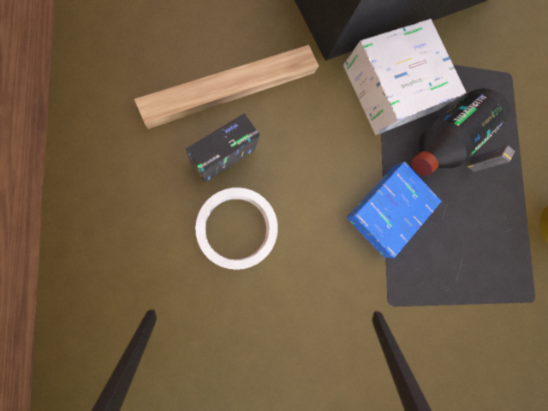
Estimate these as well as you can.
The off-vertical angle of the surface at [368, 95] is 0°.
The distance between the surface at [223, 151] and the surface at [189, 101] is 9.2 centimeters.
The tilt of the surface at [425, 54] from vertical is 90°.
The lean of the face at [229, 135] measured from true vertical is 90°.
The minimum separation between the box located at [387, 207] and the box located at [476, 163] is 9.2 centimeters.
